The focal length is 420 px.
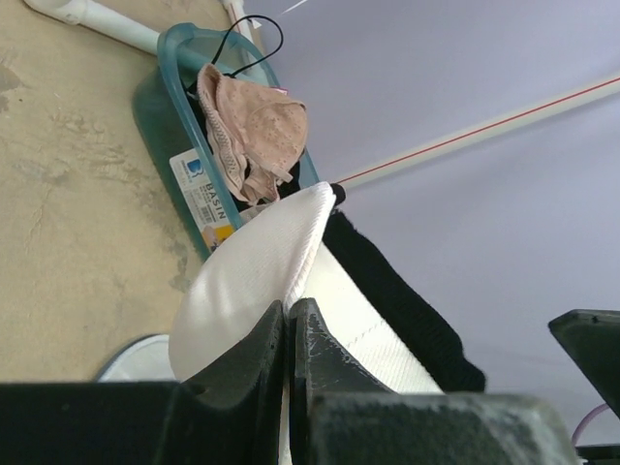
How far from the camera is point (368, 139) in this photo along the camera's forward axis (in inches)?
29.62

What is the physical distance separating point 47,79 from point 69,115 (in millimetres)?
33

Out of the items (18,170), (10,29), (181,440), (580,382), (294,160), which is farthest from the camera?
(580,382)

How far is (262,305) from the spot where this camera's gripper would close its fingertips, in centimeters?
1.2

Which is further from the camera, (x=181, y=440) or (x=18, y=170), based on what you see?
(x=18, y=170)

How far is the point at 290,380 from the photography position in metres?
0.102

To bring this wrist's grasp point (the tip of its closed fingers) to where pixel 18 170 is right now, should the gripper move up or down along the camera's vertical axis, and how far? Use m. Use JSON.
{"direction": "up", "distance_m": 0.074}

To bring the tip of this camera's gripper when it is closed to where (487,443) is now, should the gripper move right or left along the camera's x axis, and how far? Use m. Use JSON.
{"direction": "right", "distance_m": 0.019}

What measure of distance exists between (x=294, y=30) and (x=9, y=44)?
56.8cm

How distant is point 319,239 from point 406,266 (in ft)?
1.972

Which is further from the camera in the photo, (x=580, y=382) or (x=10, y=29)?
(x=580, y=382)

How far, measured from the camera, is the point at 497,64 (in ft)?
2.165

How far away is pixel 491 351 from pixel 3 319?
65.2 centimetres

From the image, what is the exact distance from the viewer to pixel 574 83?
615 millimetres

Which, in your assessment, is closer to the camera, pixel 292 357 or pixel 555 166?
pixel 292 357

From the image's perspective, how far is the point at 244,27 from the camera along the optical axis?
699 millimetres

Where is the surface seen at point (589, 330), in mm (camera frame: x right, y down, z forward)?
(107, 38, 156)

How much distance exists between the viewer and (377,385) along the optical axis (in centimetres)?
7.7

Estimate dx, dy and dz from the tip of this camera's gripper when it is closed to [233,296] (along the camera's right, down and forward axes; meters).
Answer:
(-0.024, -0.002, 0.013)

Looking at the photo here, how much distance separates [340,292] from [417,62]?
65.7 centimetres

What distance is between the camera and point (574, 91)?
612 millimetres

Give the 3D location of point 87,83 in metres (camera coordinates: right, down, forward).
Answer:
(-0.215, -0.143, 0.403)

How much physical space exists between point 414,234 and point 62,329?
0.553 meters

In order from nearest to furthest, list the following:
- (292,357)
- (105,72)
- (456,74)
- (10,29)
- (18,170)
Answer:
(292,357) → (18,170) → (10,29) → (105,72) → (456,74)

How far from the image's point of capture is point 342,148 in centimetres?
77.4

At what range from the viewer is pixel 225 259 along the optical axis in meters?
0.172

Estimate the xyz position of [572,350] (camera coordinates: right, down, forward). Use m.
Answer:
(0.104, 0.047, 0.161)
